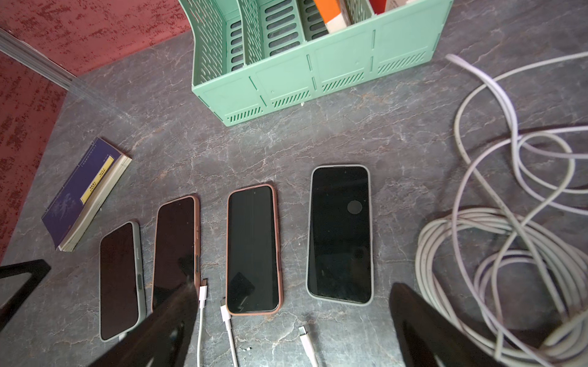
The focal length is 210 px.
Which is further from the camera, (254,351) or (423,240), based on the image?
(254,351)

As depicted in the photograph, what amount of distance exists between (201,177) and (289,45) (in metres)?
0.272

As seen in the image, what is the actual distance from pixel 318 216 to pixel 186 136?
0.291 meters

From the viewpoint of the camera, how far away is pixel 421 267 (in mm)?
209

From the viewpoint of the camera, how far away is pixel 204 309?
0.899 ft

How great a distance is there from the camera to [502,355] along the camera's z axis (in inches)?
6.78

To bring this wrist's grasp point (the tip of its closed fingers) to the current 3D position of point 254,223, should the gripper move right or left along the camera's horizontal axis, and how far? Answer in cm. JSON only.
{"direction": "left", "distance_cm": 4.9}

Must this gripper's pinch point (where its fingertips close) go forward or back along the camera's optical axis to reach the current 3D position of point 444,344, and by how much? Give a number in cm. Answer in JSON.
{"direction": "back", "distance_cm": 3.2}

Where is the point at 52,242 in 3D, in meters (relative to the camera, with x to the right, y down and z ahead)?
(-0.467, 0.114, 0.403)

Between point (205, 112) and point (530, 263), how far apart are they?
47.8 centimetres

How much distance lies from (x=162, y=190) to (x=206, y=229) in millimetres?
124

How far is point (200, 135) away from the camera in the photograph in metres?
0.380

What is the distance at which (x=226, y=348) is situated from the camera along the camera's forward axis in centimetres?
25.0

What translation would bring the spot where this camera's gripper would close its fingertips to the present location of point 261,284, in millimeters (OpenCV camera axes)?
(-36, 70, 160)

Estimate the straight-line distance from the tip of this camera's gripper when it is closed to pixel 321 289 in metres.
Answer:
0.158

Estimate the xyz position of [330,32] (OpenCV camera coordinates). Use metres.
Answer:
(0.050, -0.169, 0.252)

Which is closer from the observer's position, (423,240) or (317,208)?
(423,240)

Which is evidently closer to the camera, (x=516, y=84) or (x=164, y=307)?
(x=164, y=307)

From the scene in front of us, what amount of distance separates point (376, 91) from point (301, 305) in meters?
0.289

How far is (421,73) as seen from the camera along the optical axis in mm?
291

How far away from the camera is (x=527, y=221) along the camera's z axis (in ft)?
0.627

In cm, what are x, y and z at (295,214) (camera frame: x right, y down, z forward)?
(0.8, 4.3, 28.0)

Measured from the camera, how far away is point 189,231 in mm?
309

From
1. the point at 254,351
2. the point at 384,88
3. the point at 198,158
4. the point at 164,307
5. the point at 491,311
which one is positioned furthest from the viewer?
the point at 198,158

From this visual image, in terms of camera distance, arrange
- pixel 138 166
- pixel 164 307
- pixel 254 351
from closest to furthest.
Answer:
pixel 164 307 < pixel 254 351 < pixel 138 166

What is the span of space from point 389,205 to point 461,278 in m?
0.092

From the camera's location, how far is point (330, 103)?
319 millimetres
